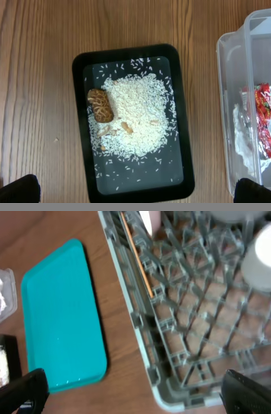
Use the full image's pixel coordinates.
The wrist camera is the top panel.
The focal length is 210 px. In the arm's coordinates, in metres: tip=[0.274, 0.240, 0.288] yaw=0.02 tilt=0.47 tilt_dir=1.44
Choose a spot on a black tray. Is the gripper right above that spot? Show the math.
Black tray: pixel (188, 183)
Going straight down, the gripper lands at: (125, 133)
Gap right in the picture ~ 0.121 m
Gap up in the picture ~ -0.096 m
Picture right, in the arm's axes = (cos(yaw), sin(yaw)) = (cos(0.02), sin(0.02)) = (1.000, 0.020)
Picture up, in the arm's axes = (-sin(yaw), cos(yaw)) = (-0.020, 1.000)
Move = gap right * picture right + gap up * picture up = 0.121 * (1.000, 0.020) + (-0.096) * (-0.020, 1.000) = (0.123, -0.094) m
Target = tip + move = (0.274, 0.240) + (0.123, -0.094) = (0.397, 0.146) m
Length of the move = sqrt(0.123**2 + (-0.094)**2) = 0.155 m
Lined up (within 0.02 m)? 0.155 >= 0.02, so no
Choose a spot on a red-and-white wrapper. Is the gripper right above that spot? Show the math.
Red-and-white wrapper: pixel (264, 120)
Going straight down, the gripper lands at: (125, 133)
Gap right in the picture ~ 0.247 m
Gap up in the picture ~ 0.027 m
Picture right, in the arm's axes = (cos(yaw), sin(yaw)) = (cos(0.02), sin(0.02)) = (1.000, 0.020)
Picture up, in the arm's axes = (-sin(yaw), cos(yaw)) = (-0.020, 1.000)
Move = gap right * picture right + gap up * picture up = 0.247 * (1.000, 0.020) + 0.027 * (-0.020, 1.000) = (0.246, 0.032) m
Target = tip + move = (0.274, 0.240) + (0.246, 0.032) = (0.520, 0.272) m
Length of the move = sqrt(0.246**2 + 0.032**2) = 0.248 m
Lined up (within 0.02 m)? 0.248 >= 0.02, so no
